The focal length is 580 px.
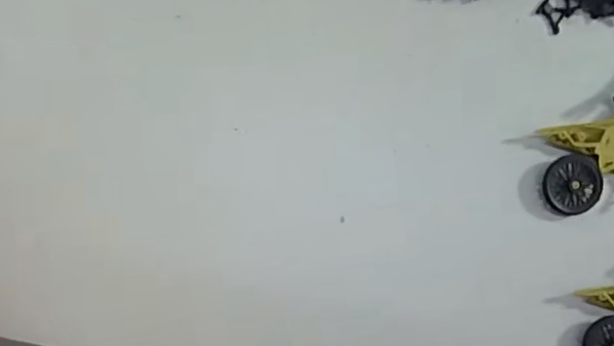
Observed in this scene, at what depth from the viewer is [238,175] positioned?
0.405 m

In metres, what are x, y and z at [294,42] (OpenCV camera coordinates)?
(-0.009, -0.085, 0.391)

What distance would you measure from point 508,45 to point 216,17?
0.195 m

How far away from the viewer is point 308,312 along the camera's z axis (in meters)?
0.390

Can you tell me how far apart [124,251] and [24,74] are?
0.131m

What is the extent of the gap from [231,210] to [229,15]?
0.131 m

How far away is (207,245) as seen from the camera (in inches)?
15.88

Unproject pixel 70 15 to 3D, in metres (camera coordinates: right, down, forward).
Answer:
(-0.155, -0.102, 0.388)

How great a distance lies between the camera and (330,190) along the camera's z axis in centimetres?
39.1

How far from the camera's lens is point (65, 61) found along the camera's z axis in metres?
0.387

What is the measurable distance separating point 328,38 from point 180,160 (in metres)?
0.130

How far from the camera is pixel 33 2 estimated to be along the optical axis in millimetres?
381

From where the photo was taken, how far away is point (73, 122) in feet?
1.282

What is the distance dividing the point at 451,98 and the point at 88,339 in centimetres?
28.7

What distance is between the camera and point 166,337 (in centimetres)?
39.1

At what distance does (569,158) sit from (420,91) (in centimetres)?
10.5

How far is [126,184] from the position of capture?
400mm

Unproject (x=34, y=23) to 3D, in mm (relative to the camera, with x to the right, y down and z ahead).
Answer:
(-176, -96, 382)
